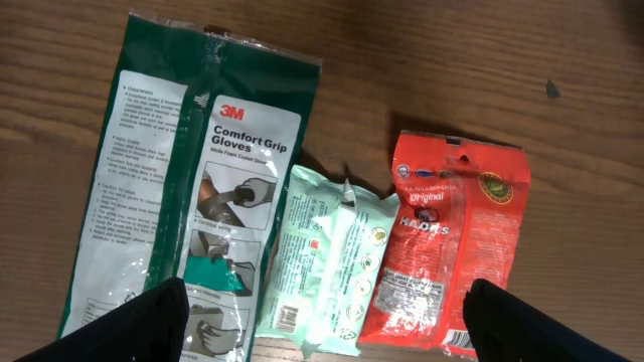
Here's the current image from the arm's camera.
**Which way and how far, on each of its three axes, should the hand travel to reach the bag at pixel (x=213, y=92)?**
left: 7.6 cm; up: 2.8 cm; forward: 16.0 cm

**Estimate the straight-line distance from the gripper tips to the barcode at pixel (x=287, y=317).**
approx. 15.0 cm

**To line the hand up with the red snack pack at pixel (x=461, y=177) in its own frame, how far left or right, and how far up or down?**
right: 9.8 cm; down: 2.7 cm

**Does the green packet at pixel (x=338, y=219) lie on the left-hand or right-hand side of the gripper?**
right

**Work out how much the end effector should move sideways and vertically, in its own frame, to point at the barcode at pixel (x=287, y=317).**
left: 2.5 cm; down: 11.5 cm

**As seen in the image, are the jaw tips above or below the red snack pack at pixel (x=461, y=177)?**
below

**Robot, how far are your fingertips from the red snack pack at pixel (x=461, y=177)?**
approx. 17.2 cm

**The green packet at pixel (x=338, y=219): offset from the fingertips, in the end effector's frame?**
right: 1.0 cm; down: 5.0 cm; forward: 12.0 cm

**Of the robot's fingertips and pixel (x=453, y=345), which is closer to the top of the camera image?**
the robot's fingertips

